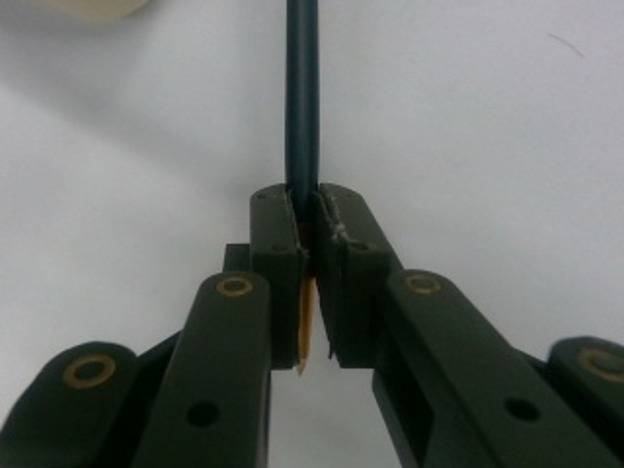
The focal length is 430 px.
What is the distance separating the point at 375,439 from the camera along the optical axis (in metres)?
0.130

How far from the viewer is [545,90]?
4.63 inches

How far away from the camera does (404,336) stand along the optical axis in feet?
0.217

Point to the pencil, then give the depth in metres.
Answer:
(303, 98), 0.089 metres

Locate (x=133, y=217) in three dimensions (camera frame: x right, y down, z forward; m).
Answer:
(-0.055, -0.005, 0.125)

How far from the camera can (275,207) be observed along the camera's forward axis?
88 millimetres

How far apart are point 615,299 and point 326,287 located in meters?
0.088

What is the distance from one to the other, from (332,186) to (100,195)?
0.243 feet

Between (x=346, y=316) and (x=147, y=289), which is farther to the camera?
(x=147, y=289)

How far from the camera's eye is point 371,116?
12.0cm

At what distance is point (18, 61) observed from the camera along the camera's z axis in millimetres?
120

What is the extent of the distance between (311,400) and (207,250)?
56mm

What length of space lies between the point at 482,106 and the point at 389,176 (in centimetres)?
3.1

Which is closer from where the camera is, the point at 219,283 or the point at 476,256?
the point at 219,283

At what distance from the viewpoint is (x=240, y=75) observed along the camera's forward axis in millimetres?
119

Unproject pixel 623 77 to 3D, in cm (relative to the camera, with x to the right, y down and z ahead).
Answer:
(8.0, -4.1, 11.7)

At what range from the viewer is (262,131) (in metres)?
0.121
